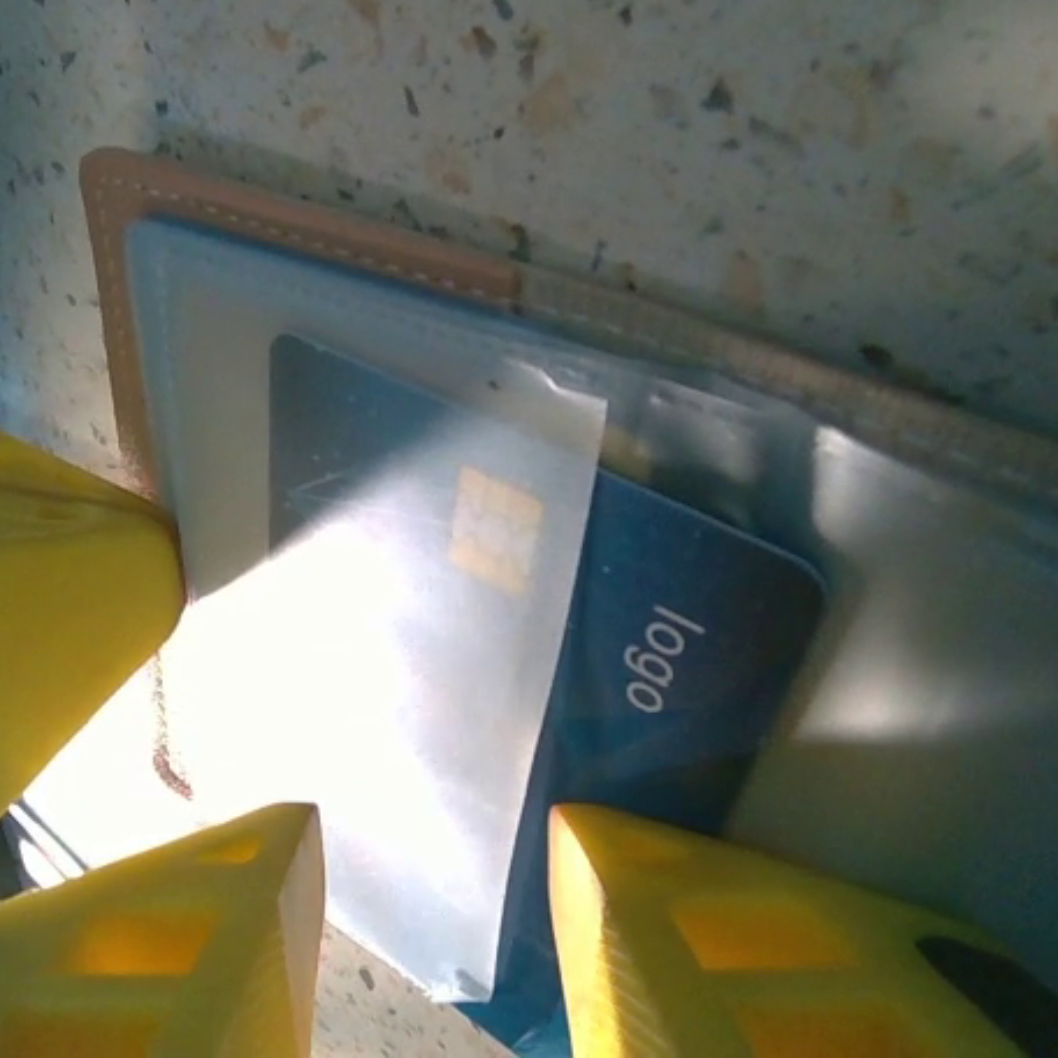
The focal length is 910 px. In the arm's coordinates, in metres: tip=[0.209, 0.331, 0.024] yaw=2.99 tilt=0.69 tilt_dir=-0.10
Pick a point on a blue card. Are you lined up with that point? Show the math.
Blue card: at (704, 620)
Where the gripper would land if it went straight down: (487, 800)
Gap right in the image ≈ 0.020 m
Gap up in the image ≈ 0.032 m
Image right, in the arm's axes = (cos(yaw), sin(yaw)) = (cos(2.99), sin(2.99)) = (-0.989, 0.151)
Image up, in the arm's axes = (-sin(yaw), cos(yaw)) = (-0.151, -0.989)
Move = gap right × image right + gap up × image up = 0.020 × (-0.989, 0.151) + 0.032 × (-0.151, -0.989) = (-0.025, -0.029) m
Target = tip + move = (0.209, 0.331) + (-0.025, -0.029) = (0.184, 0.302) m
Length of the move = √((-0.025)² + (-0.029)²) = 0.038 m
Lined up (within 0.02 m)? 0.038 ≥ 0.02, so no
